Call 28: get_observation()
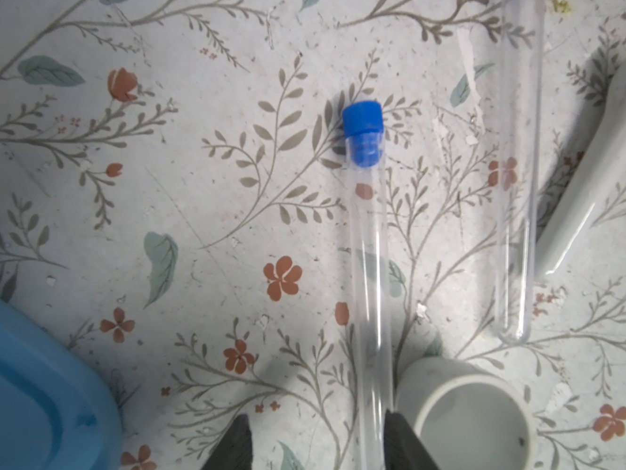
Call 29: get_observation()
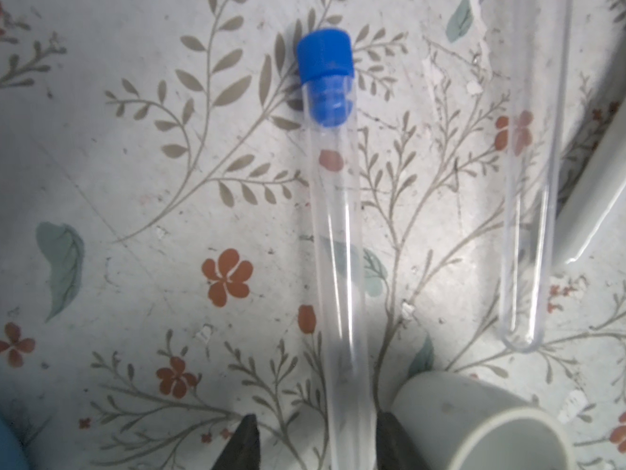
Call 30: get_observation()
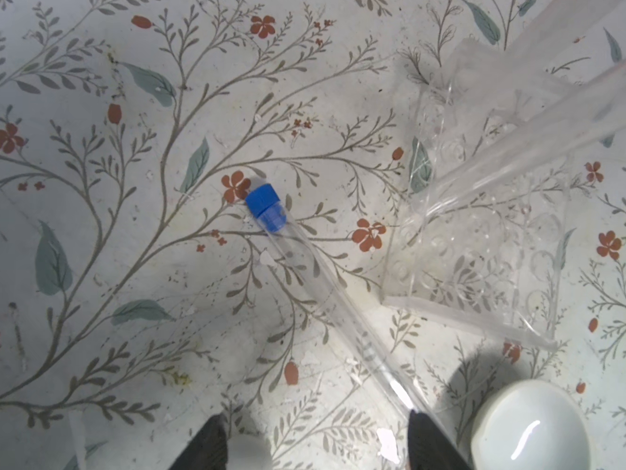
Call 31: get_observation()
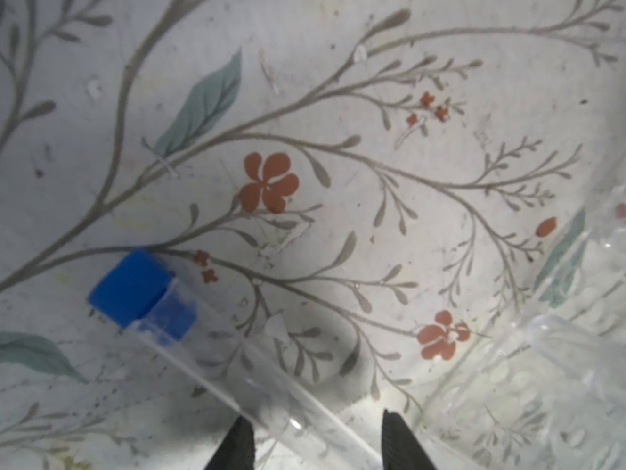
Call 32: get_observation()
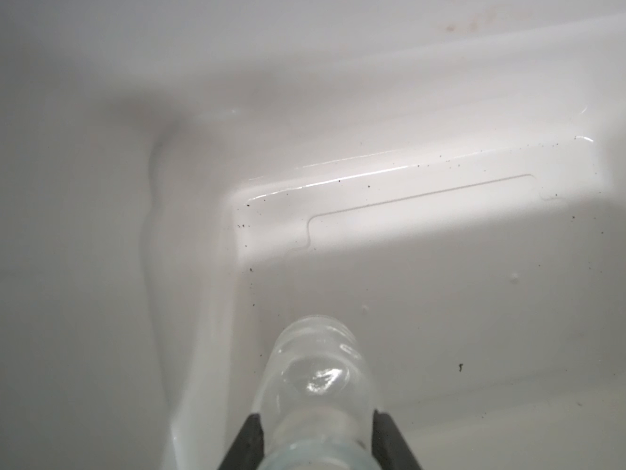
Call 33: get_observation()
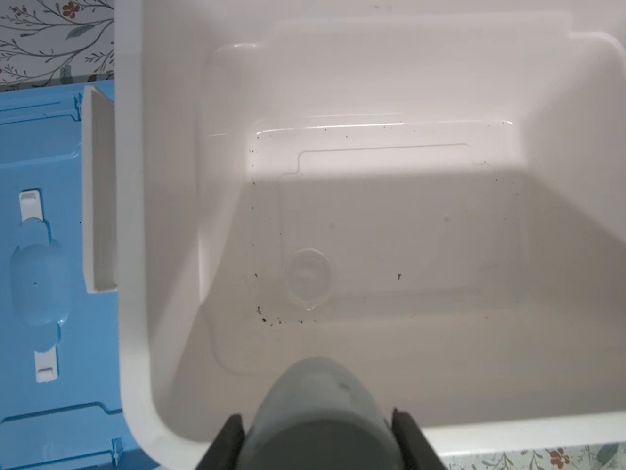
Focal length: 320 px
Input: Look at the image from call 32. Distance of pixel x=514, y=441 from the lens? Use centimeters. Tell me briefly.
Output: It's about 22.5 centimetres away.
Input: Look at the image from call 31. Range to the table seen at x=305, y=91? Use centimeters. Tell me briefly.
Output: Looks like 8.2 centimetres.
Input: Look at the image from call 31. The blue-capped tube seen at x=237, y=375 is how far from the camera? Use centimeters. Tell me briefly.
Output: 9.3 centimetres from the camera.
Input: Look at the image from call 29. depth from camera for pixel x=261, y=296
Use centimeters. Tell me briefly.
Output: Somewhere near 10.4 centimetres.
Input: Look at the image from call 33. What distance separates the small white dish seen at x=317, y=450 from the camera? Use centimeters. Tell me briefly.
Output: The small white dish seen at x=317, y=450 sits about 7.2 centimetres away.
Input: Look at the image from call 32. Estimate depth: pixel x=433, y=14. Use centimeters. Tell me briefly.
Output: It's roughly 9.8 centimetres from the lens.
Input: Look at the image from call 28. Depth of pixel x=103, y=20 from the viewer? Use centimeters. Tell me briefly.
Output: Somewhere near 12.7 centimetres.
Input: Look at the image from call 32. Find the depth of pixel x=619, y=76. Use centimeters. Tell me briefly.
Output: Its depth is about 16.3 centimetres.
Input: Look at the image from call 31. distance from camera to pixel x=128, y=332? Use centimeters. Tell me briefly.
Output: It's 8.4 centimetres away.
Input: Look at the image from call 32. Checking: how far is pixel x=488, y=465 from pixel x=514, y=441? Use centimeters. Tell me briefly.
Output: About 2.5 centimetres apart.
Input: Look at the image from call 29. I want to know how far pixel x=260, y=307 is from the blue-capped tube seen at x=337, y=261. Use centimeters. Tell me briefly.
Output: It's about 2.9 centimetres.
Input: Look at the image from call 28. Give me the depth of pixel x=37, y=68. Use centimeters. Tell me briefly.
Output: 12.5 centimetres from the camera.
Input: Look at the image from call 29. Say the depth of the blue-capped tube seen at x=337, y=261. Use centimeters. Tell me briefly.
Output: 10.5 centimetres.
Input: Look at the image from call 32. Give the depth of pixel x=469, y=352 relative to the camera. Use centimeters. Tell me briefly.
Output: 22.8 centimetres or so.
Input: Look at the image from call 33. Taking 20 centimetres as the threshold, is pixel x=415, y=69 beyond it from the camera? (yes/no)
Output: yes
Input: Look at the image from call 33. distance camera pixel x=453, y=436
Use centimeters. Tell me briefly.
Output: Roughly 13.2 centimetres.
